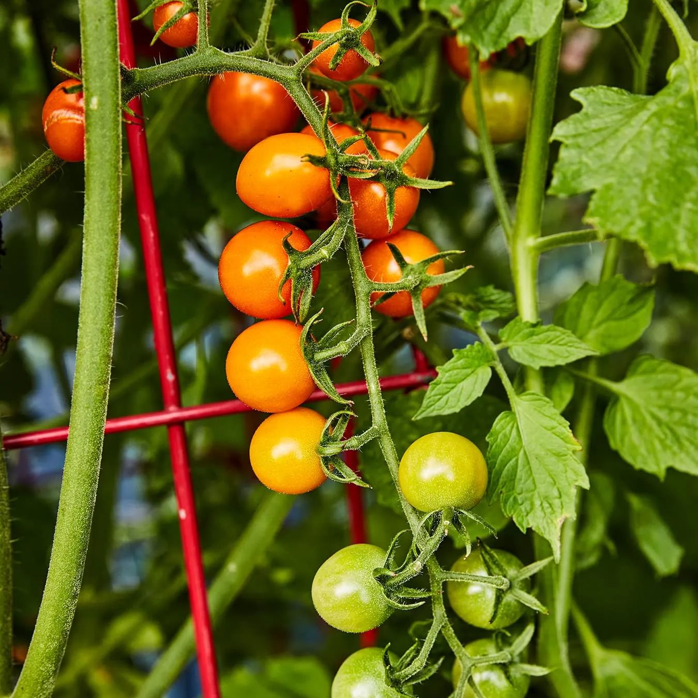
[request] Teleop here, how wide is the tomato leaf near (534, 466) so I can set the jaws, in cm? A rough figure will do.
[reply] roughly 3 centimeters
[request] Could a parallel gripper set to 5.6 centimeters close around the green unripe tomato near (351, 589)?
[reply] Yes
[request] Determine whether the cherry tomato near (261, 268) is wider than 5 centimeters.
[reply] No
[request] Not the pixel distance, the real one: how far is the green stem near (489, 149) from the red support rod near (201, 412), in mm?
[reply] Best guess: 148 millimeters.
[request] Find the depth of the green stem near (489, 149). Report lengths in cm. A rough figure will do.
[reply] 43 centimeters or so.
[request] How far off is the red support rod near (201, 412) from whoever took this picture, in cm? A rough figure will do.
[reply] Close to 38 centimeters.
